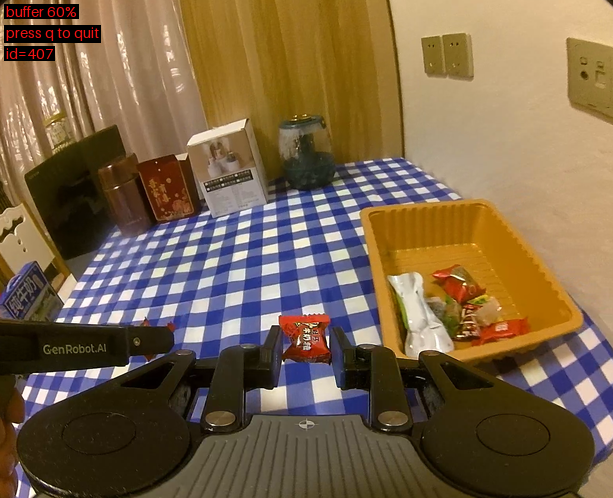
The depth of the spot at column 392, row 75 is 64.0 cm.
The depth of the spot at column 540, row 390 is 19.8 cm.
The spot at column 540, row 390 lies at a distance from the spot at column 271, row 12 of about 82.2 cm.
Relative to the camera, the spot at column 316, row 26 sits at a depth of 55.2 cm.
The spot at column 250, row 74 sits 59.9 cm from the camera.
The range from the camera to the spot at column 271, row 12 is 51.8 cm.
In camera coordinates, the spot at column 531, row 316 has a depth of 26.0 cm.
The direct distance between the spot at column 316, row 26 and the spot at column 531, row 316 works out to 70.9 cm.
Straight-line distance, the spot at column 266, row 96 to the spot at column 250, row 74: 7.0 cm.
